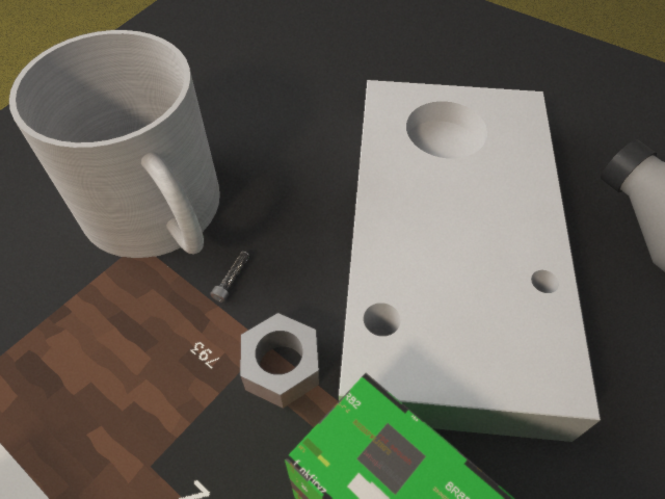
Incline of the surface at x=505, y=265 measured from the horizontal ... 0 deg
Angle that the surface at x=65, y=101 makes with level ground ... 90 deg
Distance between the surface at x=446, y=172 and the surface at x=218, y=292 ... 15.0 centimeters
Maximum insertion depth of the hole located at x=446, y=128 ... 1.7 centimeters
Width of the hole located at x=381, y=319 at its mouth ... 1.9 centimeters
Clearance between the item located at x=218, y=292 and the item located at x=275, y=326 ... 3.2 centimeters
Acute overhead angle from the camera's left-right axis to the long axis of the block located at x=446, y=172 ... 85 deg
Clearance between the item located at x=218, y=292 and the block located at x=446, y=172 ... 6.1 centimeters
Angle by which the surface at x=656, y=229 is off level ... 87 deg
